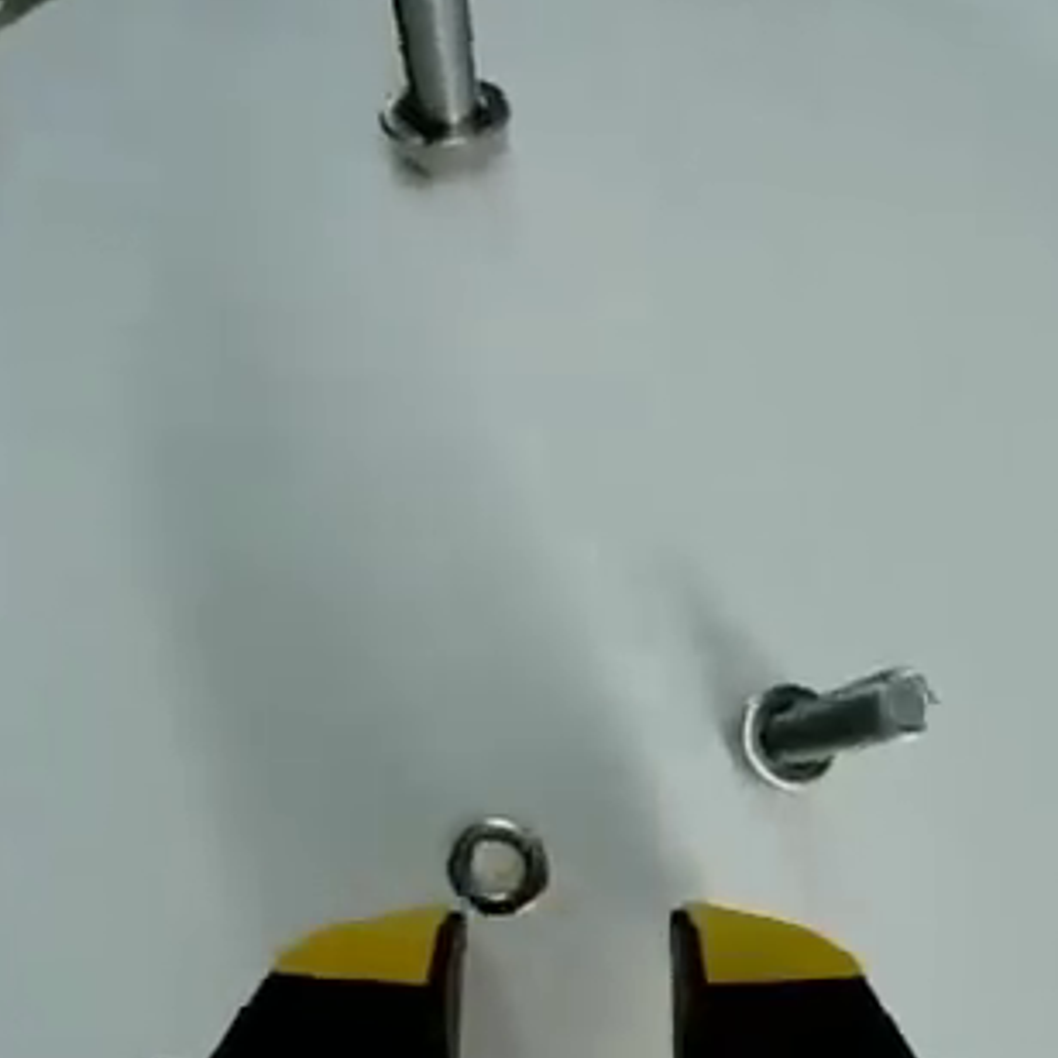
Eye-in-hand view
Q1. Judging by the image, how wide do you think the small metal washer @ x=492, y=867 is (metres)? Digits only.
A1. 0.020

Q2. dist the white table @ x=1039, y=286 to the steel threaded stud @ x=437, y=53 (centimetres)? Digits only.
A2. 19.2

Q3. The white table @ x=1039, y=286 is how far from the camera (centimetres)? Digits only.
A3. 17.6

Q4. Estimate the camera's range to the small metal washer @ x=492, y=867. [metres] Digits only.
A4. 0.136

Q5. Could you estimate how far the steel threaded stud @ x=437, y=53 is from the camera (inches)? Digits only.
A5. 5.9

